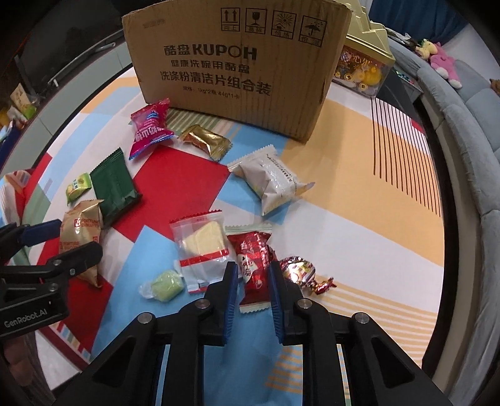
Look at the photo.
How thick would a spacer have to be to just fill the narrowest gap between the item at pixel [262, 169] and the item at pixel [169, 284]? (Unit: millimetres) 78mm
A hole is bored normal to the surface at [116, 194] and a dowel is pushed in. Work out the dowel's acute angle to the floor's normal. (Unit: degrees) 2 deg
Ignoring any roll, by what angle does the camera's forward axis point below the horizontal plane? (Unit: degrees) 64 deg
